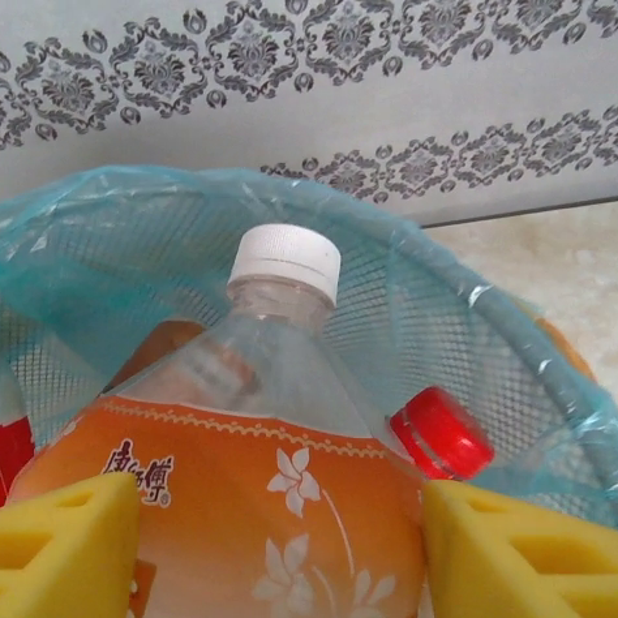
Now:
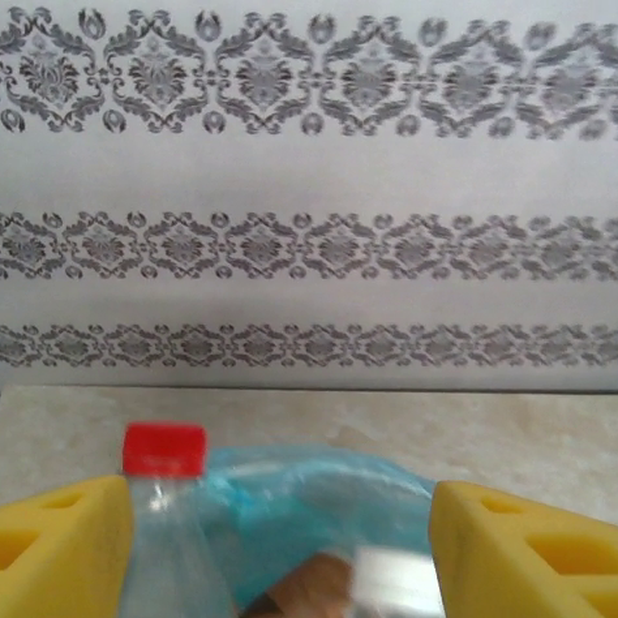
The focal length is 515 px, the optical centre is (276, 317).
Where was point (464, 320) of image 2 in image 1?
[439, 128]
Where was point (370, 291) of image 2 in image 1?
[313, 109]
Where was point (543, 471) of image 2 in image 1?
[555, 295]
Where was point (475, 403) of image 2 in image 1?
[472, 233]
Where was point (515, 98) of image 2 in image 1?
out of view
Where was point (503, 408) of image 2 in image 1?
[507, 233]
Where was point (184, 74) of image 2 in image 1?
out of view
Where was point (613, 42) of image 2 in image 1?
out of view
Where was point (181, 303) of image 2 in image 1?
[100, 166]
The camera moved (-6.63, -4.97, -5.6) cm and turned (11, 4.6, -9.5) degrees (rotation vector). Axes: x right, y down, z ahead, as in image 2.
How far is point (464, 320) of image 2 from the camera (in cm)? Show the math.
In image 1: (439, 128)
Lens distortion: small
Corrected for the turn = (439, 128) rotated by (-11, -4.6, 9.5) degrees = (407, 260)
Parallax in y = 260 − 320 = -60 px
Pixels from centre = 260 − 317 = -57 px
Depth = (focal length × move down − pixels from centre × move ahead) / parallax = (515 × (-4.97) − (-57) × (-5.6)) / (-60) = (-2559.55 − 319.2) / (-60) = -2878.75 / (-60) = 48.0 cm
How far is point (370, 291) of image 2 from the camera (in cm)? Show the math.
In image 1: (313, 109)
Lens distortion: small
Corrected for the turn = (313, 109) rotated by (-11, -4.6, 9.5) degrees = (295, 222)
Parallax in x = 295 − 370 = -75 px
Pixels from centre = 295 − 276 = 19 px
Depth = (focal length × move right − pixels from centre × move ahead) / parallax = (515 × (-6.63) − 19 × (-5.6)) / (-75) = (-3414.45 − (-106.4)) / (-75) = -3308.05 / (-75) = 44.1 cm
